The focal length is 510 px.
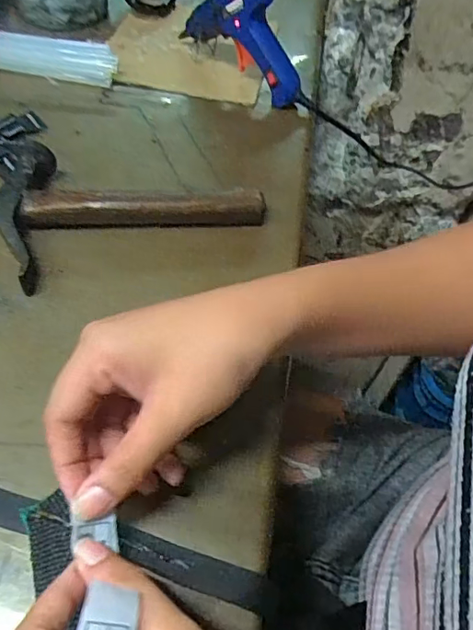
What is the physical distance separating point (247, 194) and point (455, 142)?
0.286m

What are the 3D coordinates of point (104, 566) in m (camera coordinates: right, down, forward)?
(-0.052, 0.098, 0.197)

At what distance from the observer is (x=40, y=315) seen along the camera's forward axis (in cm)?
32.0

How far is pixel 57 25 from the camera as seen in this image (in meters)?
0.530

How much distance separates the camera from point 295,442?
1.513 feet

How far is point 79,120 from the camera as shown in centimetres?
44.4

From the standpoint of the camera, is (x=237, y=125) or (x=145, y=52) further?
(x=145, y=52)

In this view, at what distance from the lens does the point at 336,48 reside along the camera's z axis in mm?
555

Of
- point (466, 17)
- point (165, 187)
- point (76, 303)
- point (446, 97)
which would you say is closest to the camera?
point (76, 303)

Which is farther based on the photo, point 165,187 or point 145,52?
point 145,52

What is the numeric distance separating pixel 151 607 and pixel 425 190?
533 millimetres

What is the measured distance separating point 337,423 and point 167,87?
34.5cm

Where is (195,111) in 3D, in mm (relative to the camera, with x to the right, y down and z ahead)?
(-37, -183, 463)

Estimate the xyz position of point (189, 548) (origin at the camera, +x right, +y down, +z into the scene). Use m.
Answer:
(-0.023, 0.113, 0.248)

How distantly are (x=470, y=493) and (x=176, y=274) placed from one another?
226mm

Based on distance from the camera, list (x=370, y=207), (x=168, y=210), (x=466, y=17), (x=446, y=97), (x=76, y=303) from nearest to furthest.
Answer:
(x=76, y=303)
(x=168, y=210)
(x=466, y=17)
(x=446, y=97)
(x=370, y=207)

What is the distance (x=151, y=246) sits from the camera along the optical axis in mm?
365

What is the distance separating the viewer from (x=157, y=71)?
493 millimetres

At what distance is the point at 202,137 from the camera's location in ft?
1.442

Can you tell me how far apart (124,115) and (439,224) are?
1.286ft

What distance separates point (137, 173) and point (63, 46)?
0.554 feet

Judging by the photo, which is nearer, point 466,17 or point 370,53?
point 466,17

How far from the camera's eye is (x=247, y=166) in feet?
1.389
